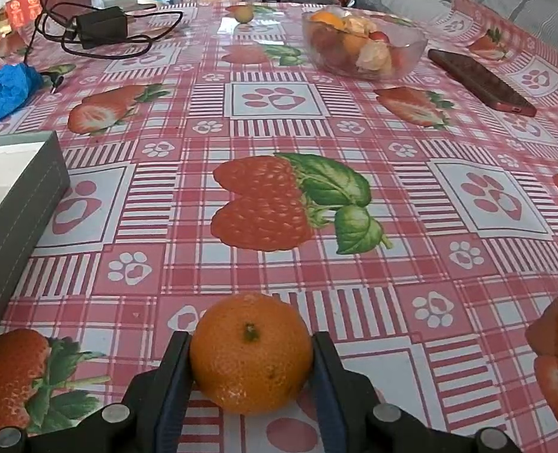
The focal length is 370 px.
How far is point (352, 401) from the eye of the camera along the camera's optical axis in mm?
79

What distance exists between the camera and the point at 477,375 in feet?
0.392

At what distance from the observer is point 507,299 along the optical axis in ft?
0.480

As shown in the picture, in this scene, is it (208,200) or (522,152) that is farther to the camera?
(522,152)

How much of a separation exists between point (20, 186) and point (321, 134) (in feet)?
0.596

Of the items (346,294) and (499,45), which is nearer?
(346,294)

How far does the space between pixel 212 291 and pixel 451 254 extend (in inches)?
4.46

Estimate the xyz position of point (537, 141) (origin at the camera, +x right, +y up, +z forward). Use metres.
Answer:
(0.248, 0.085, 0.282)

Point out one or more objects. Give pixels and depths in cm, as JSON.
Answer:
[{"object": "mandarin", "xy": [250, 351], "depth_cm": 9.5}]

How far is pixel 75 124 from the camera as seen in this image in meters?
0.242

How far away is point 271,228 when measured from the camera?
0.171 metres

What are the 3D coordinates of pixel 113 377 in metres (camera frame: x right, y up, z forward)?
(-0.058, -0.053, 0.113)

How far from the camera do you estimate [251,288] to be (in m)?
0.146

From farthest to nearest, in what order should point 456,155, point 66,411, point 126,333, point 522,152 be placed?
point 522,152, point 456,155, point 126,333, point 66,411

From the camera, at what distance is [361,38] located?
0.290 metres

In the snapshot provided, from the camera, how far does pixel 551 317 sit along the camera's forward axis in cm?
13.9

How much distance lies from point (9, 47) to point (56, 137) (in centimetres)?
42.1

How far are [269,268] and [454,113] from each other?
24.3cm
